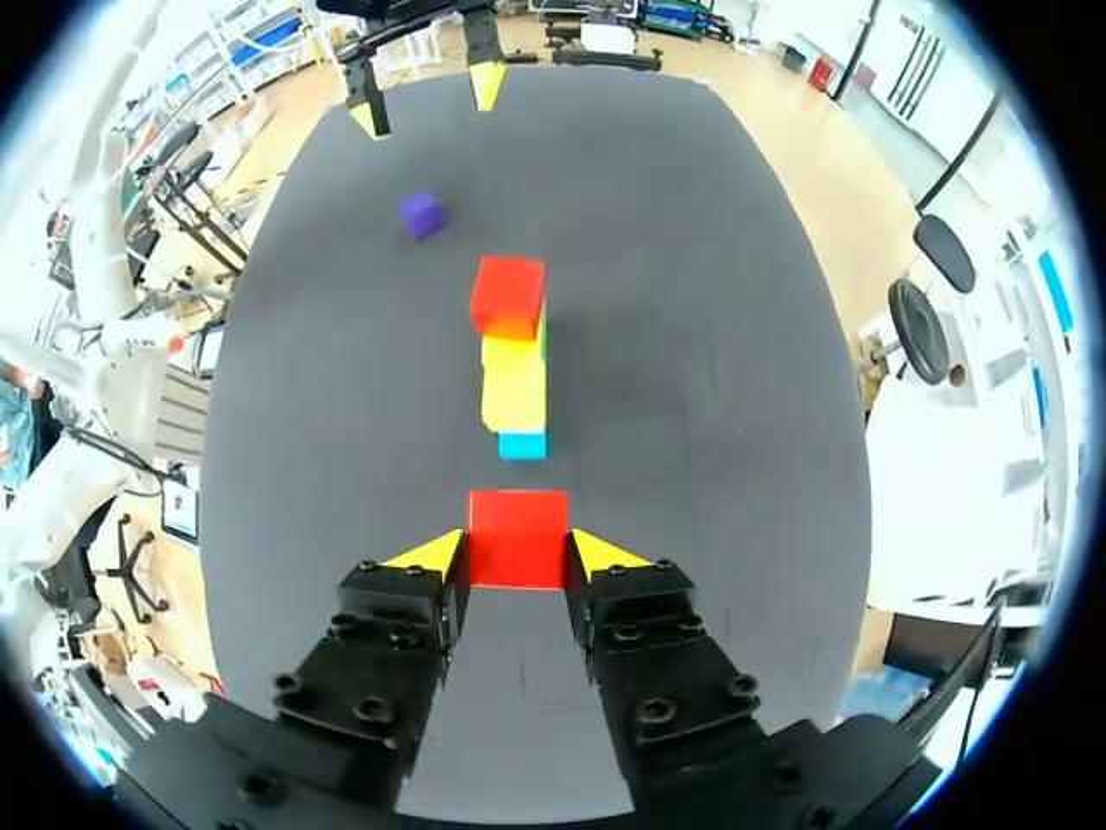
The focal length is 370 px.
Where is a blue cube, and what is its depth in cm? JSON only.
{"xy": [515, 445], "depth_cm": 23.4}
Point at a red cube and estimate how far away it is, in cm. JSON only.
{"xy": [508, 293], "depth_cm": 15.9}
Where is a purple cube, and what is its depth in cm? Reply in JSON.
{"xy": [424, 217], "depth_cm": 29.4}
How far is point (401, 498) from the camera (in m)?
0.26
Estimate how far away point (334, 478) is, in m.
0.26
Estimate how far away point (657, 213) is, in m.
0.31
